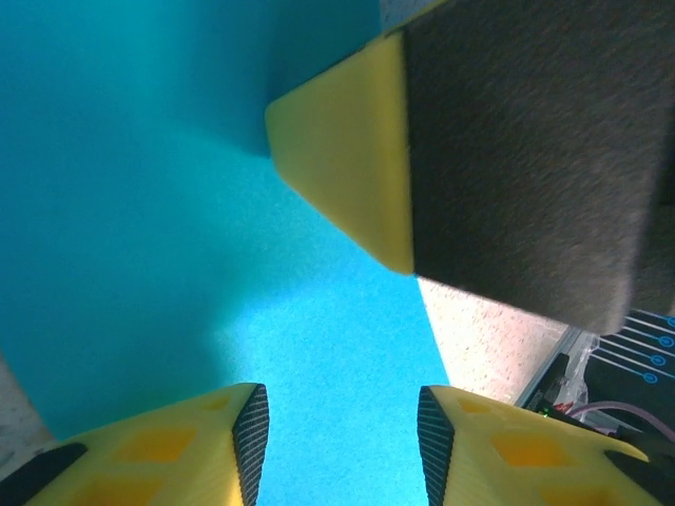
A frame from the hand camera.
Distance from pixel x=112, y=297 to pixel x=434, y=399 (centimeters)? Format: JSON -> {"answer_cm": 6.4}
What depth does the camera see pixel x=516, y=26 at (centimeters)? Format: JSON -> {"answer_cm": 4.3}
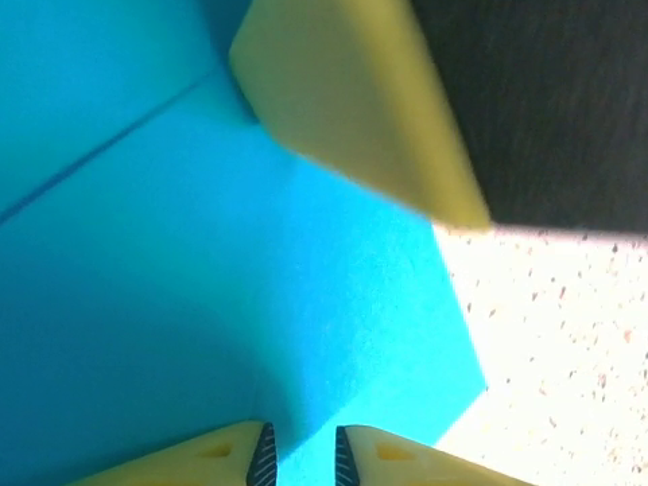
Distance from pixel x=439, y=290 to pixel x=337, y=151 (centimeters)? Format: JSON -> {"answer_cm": 6.0}
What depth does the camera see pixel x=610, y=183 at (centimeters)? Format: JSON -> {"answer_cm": 4.5}
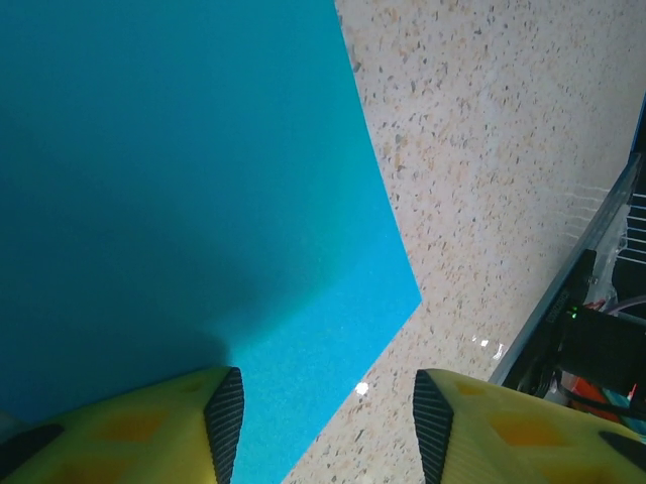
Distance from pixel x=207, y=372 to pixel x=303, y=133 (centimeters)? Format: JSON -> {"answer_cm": 5.7}
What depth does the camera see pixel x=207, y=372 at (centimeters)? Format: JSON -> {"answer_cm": 8.3}
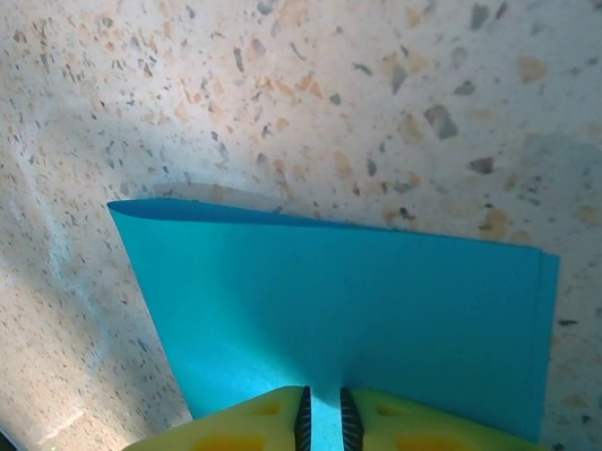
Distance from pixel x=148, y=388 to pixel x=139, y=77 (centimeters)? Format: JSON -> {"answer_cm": 11.2}
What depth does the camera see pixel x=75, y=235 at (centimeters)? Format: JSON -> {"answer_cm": 14.3}
